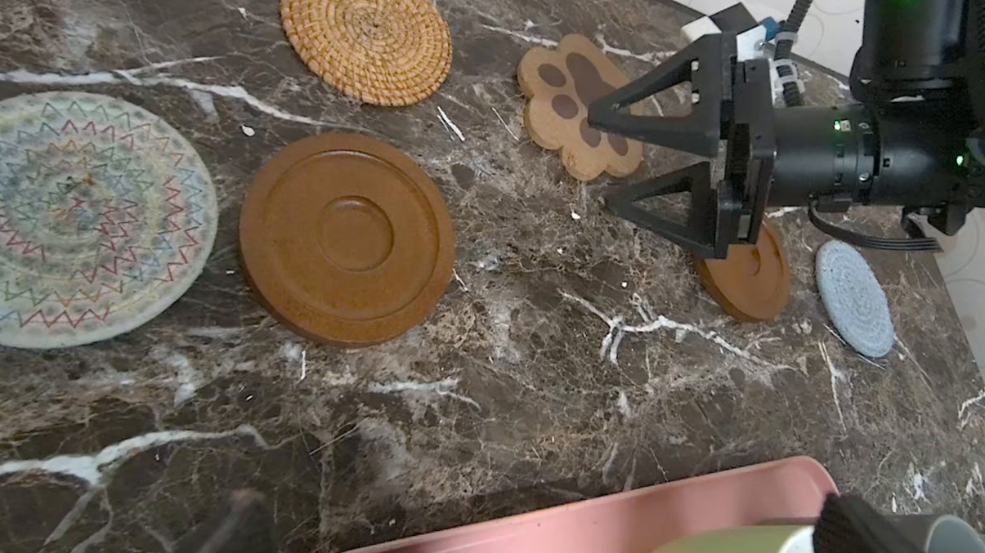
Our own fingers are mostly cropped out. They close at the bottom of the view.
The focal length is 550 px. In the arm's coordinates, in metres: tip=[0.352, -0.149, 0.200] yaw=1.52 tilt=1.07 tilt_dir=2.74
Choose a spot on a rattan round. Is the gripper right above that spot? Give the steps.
Rattan round: at (365, 28)
Going straight down, the gripper lands at: (307, 544)
Gap right in the image ≈ -0.018 m, ignoring height (the point only appears right of the landing spot because of the viewpoint)
Gap up in the image ≈ 0.265 m
Image right, in the arm's axes = (cos(yaw), sin(yaw)) = (cos(1.52), sin(1.52)) = (0.051, 0.999)
Image up, in the arm's axes = (-sin(yaw), cos(yaw)) = (-0.999, 0.051)
Move = gap right × image right + gap up × image up = -0.018 × (0.051, 0.999) + 0.265 × (-0.999, 0.051) = (-0.266, -0.004) m
New position = tip + move = (0.352, -0.149) + (-0.266, -0.004) = (0.086, -0.153) m
Length of the move = √((-0.266)² + (-0.004)²) = 0.266 m
Lined up (within 0.02 m)? 0.266 ≥ 0.02, so no
